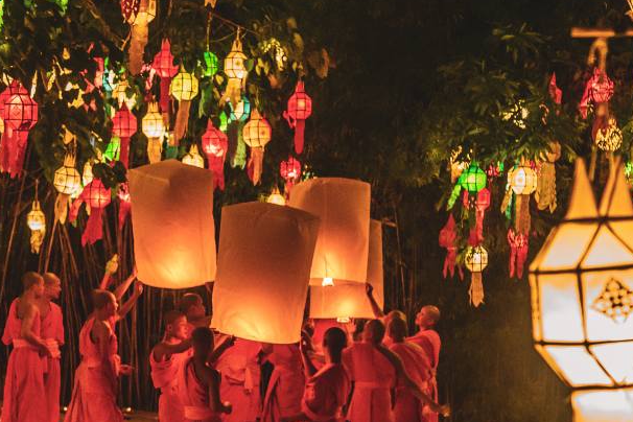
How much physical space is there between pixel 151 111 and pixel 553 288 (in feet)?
18.8

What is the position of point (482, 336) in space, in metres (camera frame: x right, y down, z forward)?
(1.49, 1.14, 12.00)

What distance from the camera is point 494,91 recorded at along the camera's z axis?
9.80m

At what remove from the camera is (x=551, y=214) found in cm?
1126

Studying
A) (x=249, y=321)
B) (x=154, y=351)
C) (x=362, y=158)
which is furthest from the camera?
(x=362, y=158)

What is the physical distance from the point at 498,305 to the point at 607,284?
849cm

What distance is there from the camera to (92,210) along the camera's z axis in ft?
30.8

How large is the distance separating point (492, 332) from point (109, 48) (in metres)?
6.06

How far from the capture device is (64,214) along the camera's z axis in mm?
8844

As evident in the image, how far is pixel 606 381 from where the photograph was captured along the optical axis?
3.50 meters

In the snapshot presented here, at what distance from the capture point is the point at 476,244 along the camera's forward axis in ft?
34.0

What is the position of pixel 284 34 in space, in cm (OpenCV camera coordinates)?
(-21, -117, 885)

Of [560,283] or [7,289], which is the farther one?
[7,289]

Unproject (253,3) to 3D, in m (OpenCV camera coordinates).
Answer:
(-0.43, -1.40, 8.98)

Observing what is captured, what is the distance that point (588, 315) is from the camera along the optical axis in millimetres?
3472

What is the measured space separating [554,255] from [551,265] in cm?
3

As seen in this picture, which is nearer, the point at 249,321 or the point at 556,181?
the point at 249,321

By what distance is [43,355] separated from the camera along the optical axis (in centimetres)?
932

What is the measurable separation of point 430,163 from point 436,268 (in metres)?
1.57

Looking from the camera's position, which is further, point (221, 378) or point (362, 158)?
point (362, 158)

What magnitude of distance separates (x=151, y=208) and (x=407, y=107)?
203 inches

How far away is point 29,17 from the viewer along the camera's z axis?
21.3 ft

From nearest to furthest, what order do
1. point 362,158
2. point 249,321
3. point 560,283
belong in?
point 560,283 → point 249,321 → point 362,158
